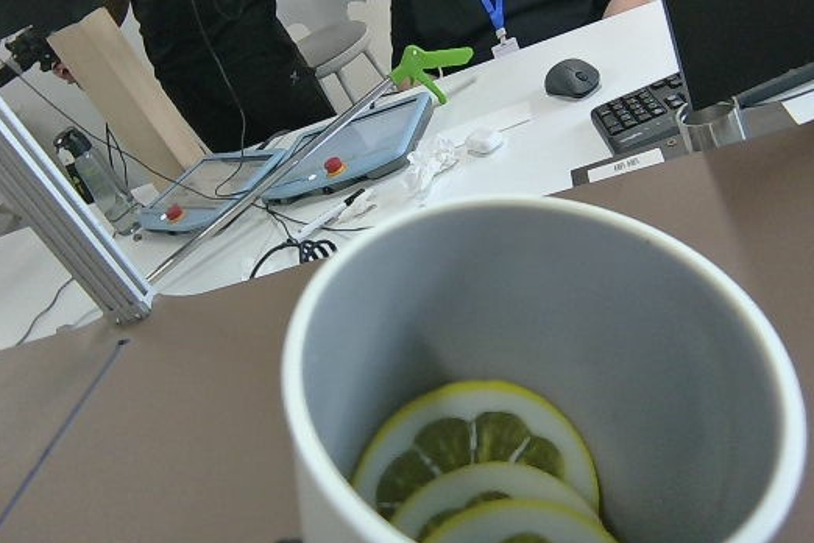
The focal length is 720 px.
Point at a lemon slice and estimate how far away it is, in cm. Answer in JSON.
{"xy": [468, 423], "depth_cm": 17.2}
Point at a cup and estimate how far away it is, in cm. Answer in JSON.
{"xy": [559, 298], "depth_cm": 17.0}
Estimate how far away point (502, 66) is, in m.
1.349
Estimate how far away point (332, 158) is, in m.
1.195
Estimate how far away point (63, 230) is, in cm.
81.2
